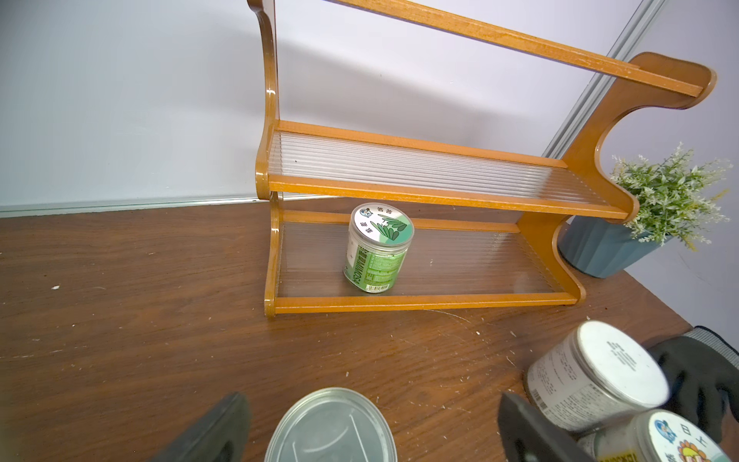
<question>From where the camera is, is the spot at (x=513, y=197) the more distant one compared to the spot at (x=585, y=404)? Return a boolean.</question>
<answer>true</answer>
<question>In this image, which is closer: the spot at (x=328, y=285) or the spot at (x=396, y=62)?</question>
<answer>the spot at (x=328, y=285)</answer>
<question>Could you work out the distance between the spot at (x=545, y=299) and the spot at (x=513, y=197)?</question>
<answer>18.6 centimeters</answer>
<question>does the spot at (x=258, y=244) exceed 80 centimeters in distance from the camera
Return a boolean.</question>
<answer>false</answer>
